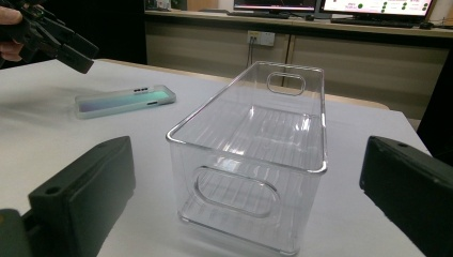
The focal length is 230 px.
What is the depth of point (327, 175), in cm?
23.8
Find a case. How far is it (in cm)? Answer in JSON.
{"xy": [247, 142], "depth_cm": 28.4}
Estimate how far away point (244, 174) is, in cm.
14.0
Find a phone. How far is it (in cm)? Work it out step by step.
Location: (116, 102)
Endpoints: (76, 108), (174, 94)
Size in the image = √((174 − 76)² + (108 − 94)²) = 99 px
True size ≈ 15.0 cm
Depth = focal length × true size ÷ size in the image = 230 × 15.0 ÷ 99 = 34.8 cm
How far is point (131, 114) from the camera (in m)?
0.34
